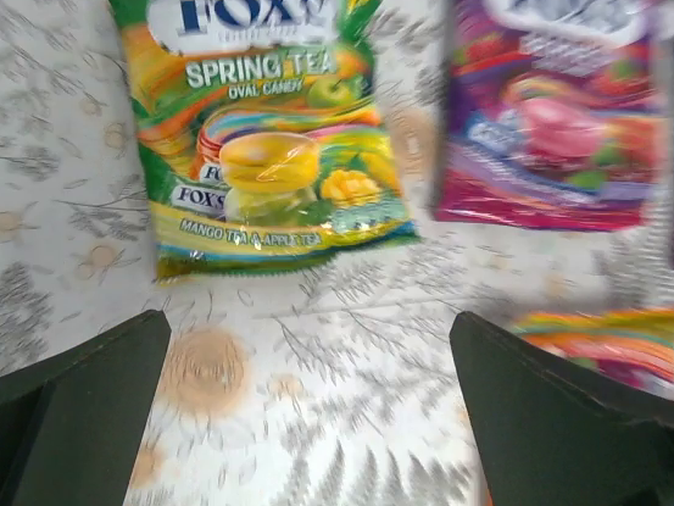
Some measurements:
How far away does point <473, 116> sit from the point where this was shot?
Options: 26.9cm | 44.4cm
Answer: 26.9cm
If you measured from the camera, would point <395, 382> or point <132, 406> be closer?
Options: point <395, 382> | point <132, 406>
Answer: point <132, 406>
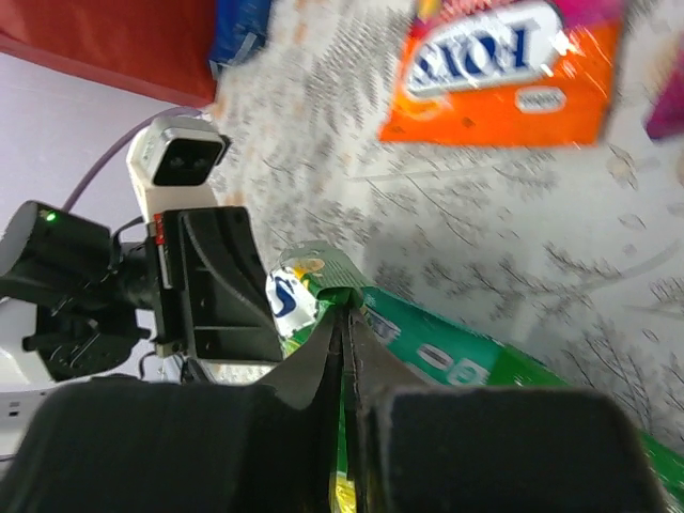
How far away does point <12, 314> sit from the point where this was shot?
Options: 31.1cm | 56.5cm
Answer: 31.1cm
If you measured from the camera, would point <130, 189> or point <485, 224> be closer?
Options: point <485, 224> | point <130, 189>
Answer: point <485, 224>
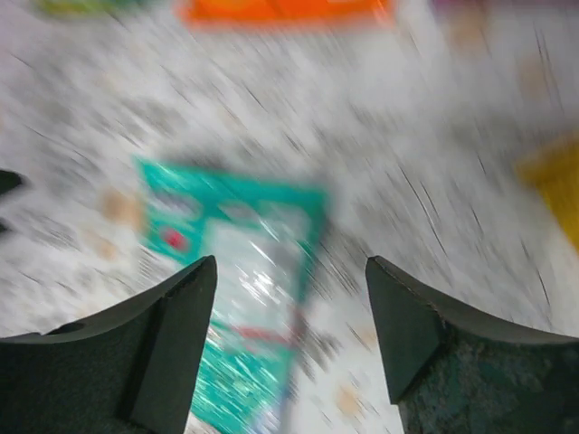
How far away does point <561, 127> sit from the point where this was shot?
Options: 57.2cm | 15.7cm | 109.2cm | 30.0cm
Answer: 15.7cm
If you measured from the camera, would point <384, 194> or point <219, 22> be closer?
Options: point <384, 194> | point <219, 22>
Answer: point <384, 194>
